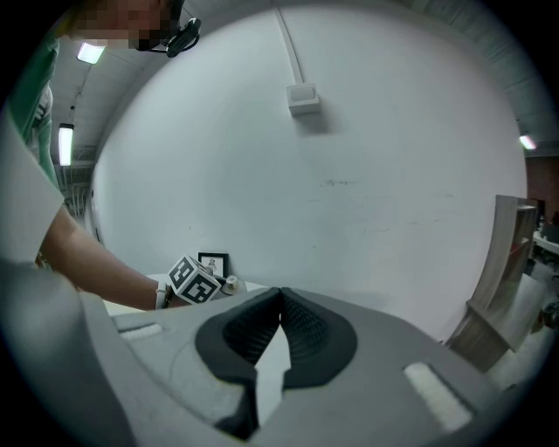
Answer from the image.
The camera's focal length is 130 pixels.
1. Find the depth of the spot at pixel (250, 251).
Close to 45.6 cm.
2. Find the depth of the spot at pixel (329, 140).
Close to 33.5 cm.
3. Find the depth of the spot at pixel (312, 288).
Close to 42.9 cm.
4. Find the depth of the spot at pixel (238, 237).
Close to 45.7 cm.
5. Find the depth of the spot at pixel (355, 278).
Close to 39.1 cm.
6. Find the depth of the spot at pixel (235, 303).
Close to 7.8 cm.
